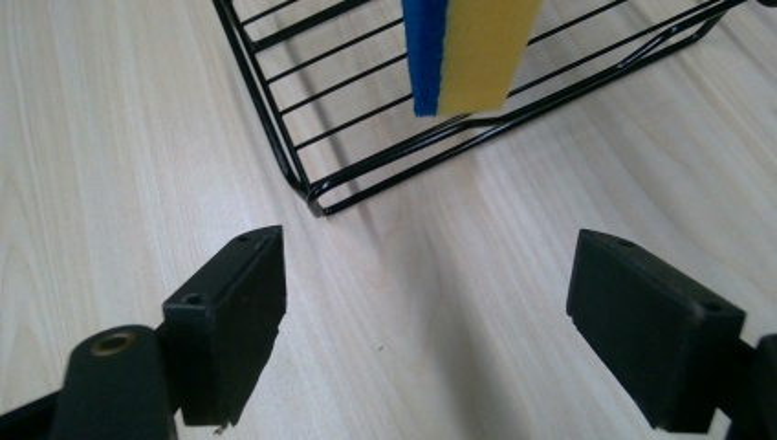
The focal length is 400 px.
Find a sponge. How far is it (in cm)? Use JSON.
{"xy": [464, 33], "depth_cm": 11.1}
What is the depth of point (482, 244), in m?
0.173
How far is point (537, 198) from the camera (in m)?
0.176
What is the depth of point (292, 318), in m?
0.174
